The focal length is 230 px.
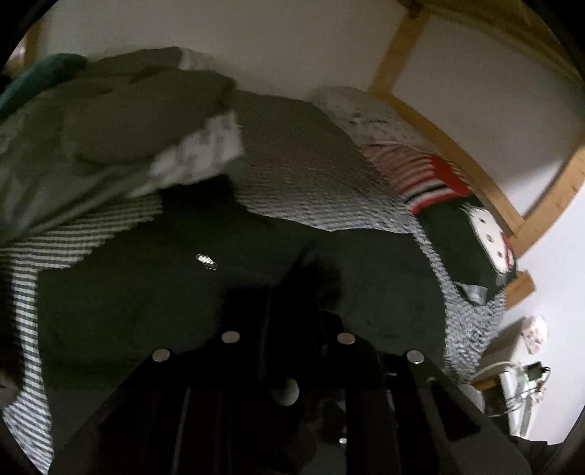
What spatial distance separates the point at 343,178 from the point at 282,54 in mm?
758

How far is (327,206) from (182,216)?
30.9 cm

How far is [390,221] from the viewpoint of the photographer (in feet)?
1.782

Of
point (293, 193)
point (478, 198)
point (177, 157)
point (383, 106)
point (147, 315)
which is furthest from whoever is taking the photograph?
point (383, 106)

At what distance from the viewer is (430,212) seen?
581mm

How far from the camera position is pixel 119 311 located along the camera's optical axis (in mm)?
205

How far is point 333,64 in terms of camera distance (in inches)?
35.21

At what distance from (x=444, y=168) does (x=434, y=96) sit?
48.7 cm

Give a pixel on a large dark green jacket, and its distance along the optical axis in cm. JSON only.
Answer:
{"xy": [146, 292], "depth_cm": 23.9}

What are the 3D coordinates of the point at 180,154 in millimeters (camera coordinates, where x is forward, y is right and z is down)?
(368, -207, -167)

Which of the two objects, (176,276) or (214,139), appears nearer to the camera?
(176,276)

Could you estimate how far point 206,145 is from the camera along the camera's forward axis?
1.300ft

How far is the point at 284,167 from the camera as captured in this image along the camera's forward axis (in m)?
0.549

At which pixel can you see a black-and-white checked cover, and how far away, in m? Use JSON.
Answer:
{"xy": [311, 164], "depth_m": 0.597}

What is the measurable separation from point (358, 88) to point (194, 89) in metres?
1.087

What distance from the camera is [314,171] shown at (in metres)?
0.578

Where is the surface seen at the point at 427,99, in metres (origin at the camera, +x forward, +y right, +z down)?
(0.805, 0.689, -0.717)

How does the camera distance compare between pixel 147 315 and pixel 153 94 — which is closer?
pixel 147 315

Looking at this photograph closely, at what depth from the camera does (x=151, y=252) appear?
0.278 m
